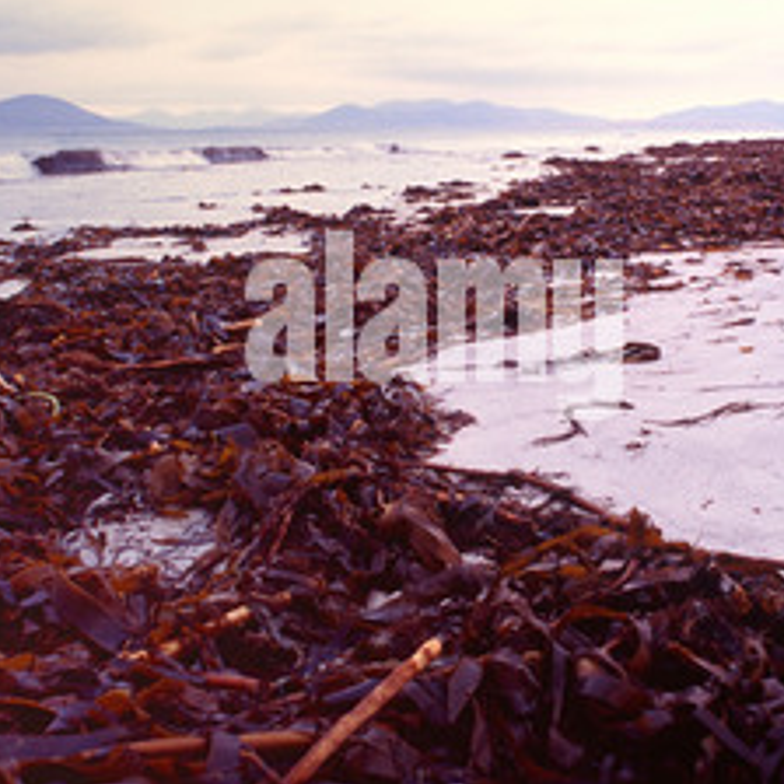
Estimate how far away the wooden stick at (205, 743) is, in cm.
128.2
